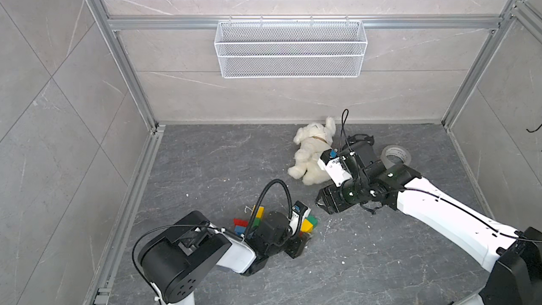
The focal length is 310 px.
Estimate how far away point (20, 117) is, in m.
0.657
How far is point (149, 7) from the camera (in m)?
0.916
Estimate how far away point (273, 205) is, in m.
1.008
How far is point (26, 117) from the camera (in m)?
0.674
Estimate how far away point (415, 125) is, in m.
1.236
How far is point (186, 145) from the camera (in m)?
1.165
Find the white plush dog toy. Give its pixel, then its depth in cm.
(311, 138), 107.2 cm
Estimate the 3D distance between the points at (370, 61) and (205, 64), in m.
0.561
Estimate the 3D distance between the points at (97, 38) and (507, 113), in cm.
126.9
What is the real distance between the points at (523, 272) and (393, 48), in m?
0.785
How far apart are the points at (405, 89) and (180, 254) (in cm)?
98.1
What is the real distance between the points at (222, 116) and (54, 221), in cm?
66.2
